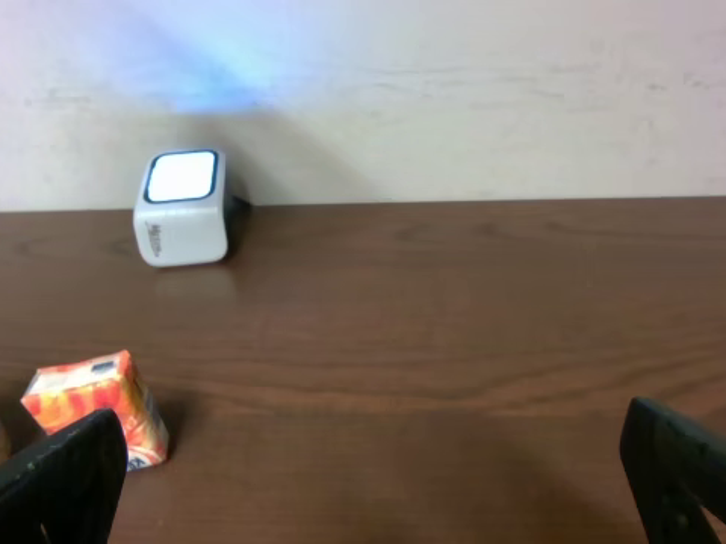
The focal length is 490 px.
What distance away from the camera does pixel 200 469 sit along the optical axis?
0.29 meters

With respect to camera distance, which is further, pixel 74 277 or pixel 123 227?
pixel 123 227

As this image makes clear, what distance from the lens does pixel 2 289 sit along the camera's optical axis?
48.5 centimetres

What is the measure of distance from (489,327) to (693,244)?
10.24 inches

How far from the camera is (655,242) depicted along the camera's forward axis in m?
0.49

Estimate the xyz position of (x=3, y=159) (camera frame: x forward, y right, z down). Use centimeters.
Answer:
(63.1, -46.4, -14.6)

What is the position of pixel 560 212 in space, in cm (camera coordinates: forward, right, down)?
(56.6, 22.9, -6.9)

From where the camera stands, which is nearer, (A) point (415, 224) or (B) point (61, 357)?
(B) point (61, 357)

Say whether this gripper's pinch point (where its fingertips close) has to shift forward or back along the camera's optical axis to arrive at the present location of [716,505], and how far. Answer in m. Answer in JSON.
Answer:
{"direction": "back", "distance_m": 0.022}

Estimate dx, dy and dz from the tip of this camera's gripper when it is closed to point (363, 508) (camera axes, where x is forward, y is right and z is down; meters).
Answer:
(0.170, 0.000, 0.093)

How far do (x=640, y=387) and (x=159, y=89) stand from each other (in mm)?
566

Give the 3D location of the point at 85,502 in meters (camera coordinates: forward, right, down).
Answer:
(0.081, -0.046, 0.038)

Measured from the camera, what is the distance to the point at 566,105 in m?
0.55

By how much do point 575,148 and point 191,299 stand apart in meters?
0.46

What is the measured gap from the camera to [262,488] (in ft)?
0.91

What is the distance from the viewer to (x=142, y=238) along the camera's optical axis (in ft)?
1.55

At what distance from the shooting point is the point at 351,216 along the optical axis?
1.927 feet

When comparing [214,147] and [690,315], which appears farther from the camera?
[214,147]

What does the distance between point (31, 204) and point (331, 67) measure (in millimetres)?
454

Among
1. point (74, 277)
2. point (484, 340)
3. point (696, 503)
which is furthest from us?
point (74, 277)

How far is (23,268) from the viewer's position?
0.52m

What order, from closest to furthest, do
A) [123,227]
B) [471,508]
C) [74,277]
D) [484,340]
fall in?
[471,508]
[484,340]
[74,277]
[123,227]

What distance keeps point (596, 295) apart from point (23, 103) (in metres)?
0.68

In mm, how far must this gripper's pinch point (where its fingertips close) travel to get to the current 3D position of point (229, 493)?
217

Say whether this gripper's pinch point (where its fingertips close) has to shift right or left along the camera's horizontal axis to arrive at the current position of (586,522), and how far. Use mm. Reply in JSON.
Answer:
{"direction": "right", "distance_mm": 115}

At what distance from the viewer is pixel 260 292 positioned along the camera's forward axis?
455mm

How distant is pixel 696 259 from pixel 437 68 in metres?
0.33
